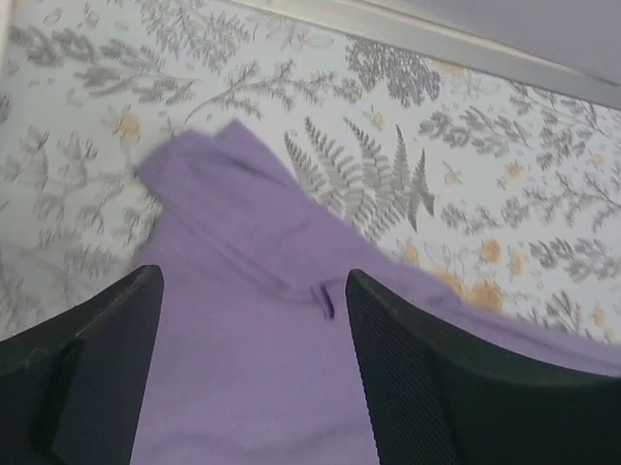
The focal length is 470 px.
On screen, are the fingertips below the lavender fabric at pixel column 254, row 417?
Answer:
No.
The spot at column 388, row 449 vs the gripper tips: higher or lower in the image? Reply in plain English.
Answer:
The spot at column 388, row 449 is lower in the image.
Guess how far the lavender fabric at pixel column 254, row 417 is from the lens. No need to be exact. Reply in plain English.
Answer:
Somewhere near 29cm.
